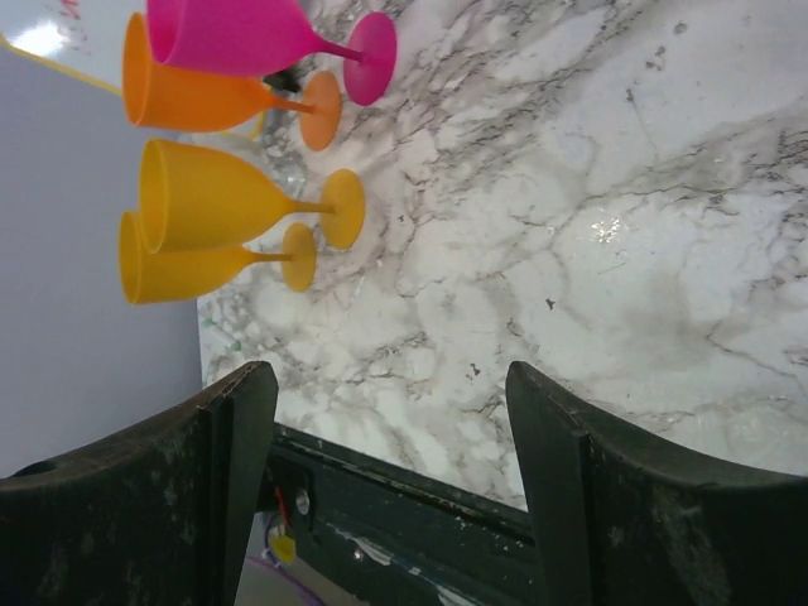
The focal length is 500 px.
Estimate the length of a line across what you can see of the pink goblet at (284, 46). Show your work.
Physical size ~ 18.2 cm
Edges: (148, 26), (394, 62)
Apparent size = sqrt((394 - 148)**2 + (62 - 26)**2) = 249 px
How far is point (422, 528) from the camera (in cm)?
41.2
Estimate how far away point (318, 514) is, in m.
0.537
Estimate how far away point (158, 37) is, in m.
0.346
